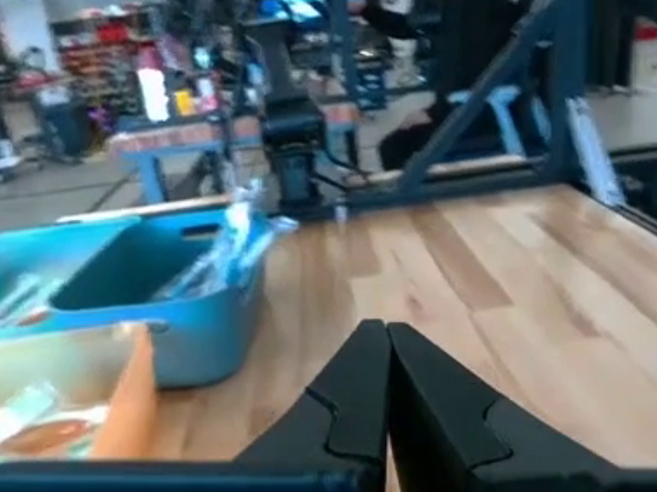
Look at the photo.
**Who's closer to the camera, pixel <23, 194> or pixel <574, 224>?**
Pixel <574, 224> is the nearer one.

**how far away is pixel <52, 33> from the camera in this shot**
Pixel <52, 33> sits about 16.4 feet away.

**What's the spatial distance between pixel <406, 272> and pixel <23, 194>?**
My estimate is 16.4 feet.

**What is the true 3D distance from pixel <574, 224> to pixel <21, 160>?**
18.7 feet

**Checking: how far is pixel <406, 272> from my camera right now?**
1.9 feet.

